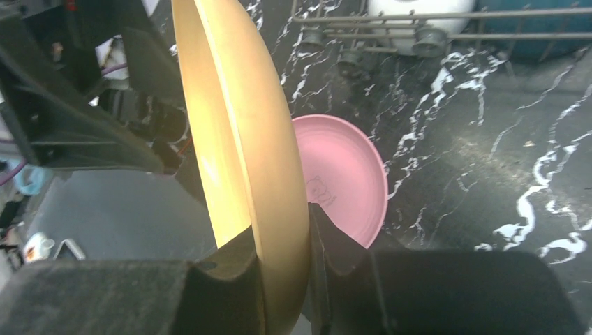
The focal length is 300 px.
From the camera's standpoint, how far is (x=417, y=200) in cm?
34.8

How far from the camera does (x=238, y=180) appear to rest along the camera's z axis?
0.734 feet

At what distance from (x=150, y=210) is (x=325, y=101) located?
379 mm

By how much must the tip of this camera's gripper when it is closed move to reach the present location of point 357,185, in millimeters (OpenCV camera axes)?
(82, 1, 222)

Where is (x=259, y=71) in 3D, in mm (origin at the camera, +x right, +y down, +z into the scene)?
(-11, -30, 90)

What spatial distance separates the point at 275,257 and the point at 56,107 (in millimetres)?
187

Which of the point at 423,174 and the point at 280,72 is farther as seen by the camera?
the point at 280,72

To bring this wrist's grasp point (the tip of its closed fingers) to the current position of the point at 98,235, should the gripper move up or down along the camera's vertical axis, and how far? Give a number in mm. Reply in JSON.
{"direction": "down", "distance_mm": 116}

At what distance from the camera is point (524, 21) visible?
0.27 m

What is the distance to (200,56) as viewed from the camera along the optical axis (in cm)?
20.2

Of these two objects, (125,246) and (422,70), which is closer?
(422,70)

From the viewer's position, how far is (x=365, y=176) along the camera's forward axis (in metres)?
0.37

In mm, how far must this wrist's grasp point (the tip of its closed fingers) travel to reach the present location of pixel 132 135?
132

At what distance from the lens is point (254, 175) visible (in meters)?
0.08

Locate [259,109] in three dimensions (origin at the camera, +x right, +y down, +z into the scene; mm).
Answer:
(-11, -18, 86)

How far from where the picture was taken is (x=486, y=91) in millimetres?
328

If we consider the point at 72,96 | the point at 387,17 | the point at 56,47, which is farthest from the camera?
the point at 387,17

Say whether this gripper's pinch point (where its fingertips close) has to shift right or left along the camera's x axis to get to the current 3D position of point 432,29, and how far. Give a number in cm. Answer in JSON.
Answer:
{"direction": "right", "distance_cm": 13.3}

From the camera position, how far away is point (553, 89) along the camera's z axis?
0.30m

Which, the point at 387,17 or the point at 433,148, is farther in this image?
the point at 433,148

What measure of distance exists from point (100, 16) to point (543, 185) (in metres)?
0.42

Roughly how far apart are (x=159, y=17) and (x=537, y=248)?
0.72 meters

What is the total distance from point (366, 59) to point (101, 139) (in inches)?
12.66

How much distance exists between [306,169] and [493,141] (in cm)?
21.7

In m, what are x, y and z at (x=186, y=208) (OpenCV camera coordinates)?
(-0.186, 0.064, 0.512)

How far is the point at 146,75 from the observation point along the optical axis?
0.28 m

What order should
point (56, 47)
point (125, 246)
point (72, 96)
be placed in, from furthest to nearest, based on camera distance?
1. point (125, 246)
2. point (56, 47)
3. point (72, 96)
